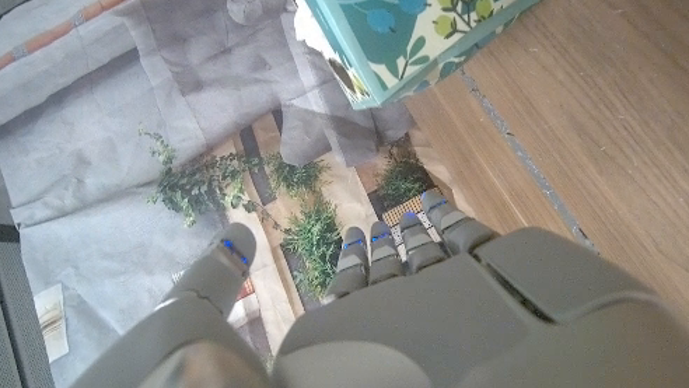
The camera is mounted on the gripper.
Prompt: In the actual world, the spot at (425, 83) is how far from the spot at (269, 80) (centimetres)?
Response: About 57.3 centimetres

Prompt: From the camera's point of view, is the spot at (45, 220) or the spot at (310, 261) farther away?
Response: The spot at (45, 220)

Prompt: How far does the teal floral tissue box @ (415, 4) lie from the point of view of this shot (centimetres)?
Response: About 17.0 centimetres

